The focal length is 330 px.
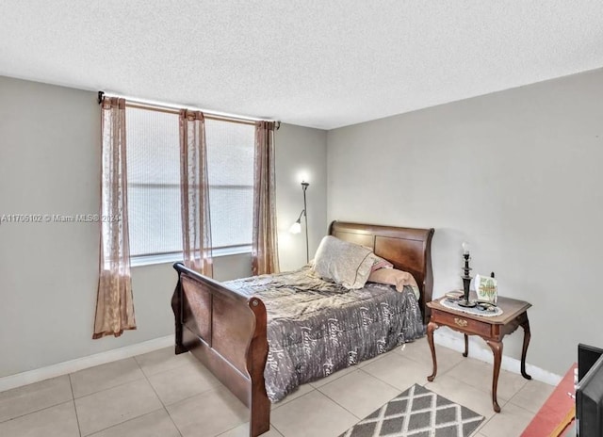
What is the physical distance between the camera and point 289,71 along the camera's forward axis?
2443mm

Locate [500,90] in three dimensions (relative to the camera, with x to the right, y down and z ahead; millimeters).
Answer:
(1746, -1119, 2865)

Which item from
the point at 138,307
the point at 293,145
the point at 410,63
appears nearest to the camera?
the point at 410,63

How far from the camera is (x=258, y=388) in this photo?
2061 mm

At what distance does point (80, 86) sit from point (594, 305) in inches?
174

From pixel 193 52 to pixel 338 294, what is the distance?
7.58 feet

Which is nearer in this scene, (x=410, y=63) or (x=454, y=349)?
(x=410, y=63)

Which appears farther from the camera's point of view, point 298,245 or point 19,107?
point 298,245

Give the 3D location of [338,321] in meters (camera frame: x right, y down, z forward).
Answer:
(0.31, 0.85, 2.69)

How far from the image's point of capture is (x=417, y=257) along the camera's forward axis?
3.42 meters

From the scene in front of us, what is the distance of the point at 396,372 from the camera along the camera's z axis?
2.77 m

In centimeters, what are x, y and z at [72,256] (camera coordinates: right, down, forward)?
(-200, 33, 285)

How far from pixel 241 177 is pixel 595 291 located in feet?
11.1

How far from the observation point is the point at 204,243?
351cm

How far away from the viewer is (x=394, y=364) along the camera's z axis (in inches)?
114

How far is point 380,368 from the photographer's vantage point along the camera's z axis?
9.29 ft

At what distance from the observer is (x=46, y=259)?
2748 millimetres

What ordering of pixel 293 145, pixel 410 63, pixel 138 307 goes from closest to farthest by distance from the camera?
pixel 410 63 < pixel 138 307 < pixel 293 145

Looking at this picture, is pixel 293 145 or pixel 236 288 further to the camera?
pixel 293 145

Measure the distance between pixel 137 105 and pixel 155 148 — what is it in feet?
1.39

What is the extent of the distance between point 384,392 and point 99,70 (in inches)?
127

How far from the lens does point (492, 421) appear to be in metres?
2.15

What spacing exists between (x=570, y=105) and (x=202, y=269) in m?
3.57
